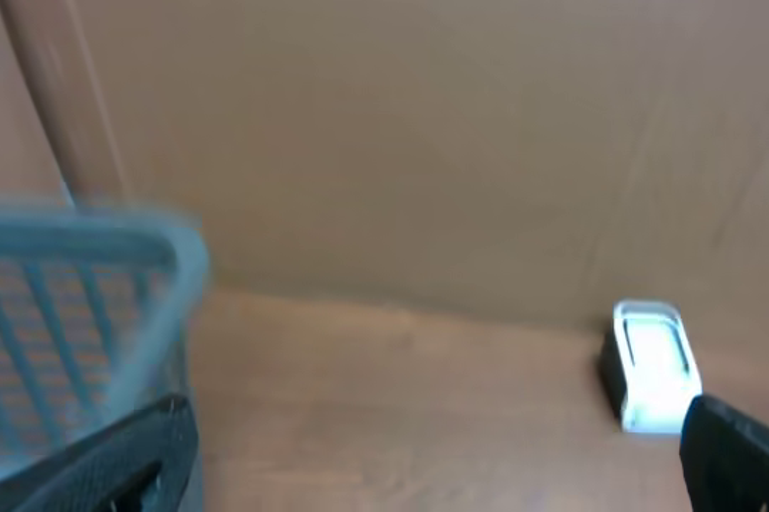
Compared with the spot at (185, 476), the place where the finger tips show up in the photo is higher.
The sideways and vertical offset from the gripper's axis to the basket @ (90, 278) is 226 mm left and 73 mm down.
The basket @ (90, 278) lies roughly 307 mm from the fingertips.
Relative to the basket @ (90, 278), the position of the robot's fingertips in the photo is lower.
